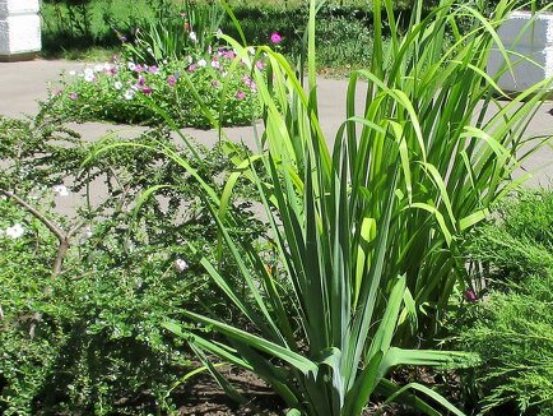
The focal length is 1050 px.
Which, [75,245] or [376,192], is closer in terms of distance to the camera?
[376,192]

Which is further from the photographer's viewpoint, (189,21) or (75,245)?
(189,21)

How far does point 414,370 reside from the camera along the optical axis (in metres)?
3.45

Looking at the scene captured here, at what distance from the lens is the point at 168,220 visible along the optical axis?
3.53 metres

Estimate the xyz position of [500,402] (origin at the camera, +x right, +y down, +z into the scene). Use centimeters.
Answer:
(58, 50, 267)

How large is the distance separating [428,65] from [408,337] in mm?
838

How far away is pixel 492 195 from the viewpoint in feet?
10.8

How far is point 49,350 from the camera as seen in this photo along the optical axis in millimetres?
2982

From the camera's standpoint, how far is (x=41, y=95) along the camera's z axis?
9.44 meters

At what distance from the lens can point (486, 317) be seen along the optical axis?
9.91ft

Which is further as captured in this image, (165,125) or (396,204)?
(165,125)

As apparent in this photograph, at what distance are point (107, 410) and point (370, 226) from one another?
893mm

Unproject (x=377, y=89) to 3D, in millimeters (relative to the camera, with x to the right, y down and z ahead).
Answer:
(296, -340, 3092)

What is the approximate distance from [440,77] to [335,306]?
0.75 meters

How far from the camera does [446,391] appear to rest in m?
3.43

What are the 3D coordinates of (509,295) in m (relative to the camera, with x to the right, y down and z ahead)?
(0.67, 0.25, 2.99)

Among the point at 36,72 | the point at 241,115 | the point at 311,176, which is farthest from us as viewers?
the point at 36,72

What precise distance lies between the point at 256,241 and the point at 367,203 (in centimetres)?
65

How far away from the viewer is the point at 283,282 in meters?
3.51

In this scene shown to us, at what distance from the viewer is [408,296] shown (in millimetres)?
2828

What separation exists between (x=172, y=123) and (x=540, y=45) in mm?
6205

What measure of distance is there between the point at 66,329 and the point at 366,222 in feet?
3.18

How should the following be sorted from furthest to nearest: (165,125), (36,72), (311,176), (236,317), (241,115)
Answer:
(36,72) → (241,115) → (165,125) → (236,317) → (311,176)
